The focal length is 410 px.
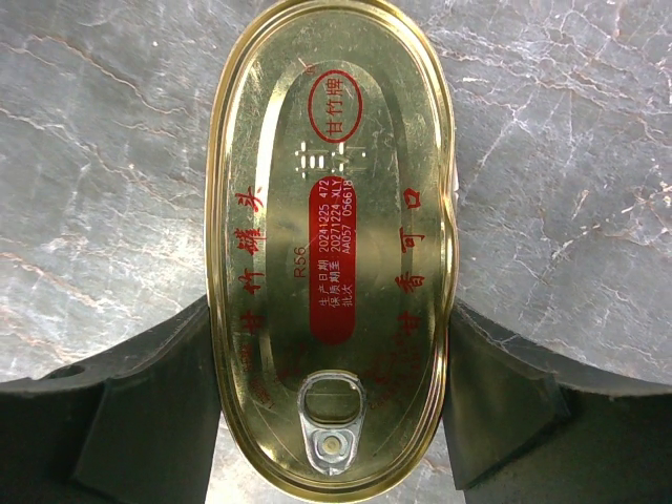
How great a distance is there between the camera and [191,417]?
102mm

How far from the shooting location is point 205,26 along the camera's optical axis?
162 mm

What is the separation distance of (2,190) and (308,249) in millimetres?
150

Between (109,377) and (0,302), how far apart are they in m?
0.157

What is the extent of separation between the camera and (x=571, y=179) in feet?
0.530

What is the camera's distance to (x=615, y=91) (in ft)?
0.513

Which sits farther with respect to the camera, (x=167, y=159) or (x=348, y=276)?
(x=167, y=159)

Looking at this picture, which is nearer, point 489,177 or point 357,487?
point 357,487

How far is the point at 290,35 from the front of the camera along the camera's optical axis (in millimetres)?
111

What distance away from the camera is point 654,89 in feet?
0.511

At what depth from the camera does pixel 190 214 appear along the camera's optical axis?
172 mm

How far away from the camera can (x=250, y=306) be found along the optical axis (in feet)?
0.388

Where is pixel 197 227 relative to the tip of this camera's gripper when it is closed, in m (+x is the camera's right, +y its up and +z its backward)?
(-0.056, 0.028, -0.023)

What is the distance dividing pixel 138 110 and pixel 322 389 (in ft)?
0.441

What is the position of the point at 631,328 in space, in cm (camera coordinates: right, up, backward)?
(12.2, -3.1, -16.8)

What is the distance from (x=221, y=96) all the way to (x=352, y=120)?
38 mm

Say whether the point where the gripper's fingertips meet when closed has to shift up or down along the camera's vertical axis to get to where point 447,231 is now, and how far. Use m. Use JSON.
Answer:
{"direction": "up", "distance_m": 0.023}

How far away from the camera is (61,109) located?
16.9cm

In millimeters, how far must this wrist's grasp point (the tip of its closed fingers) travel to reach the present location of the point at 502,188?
82

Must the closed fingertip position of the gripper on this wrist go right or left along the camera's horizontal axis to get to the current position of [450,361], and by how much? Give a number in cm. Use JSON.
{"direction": "right", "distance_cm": 3.5}

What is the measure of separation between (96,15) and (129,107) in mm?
38

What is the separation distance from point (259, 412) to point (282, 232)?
0.053 m

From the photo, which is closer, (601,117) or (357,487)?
(357,487)

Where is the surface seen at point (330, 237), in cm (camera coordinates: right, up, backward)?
(-0.2, 0.4, -11.7)

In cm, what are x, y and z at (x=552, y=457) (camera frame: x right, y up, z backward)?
(3.5, -3.3, -6.5)
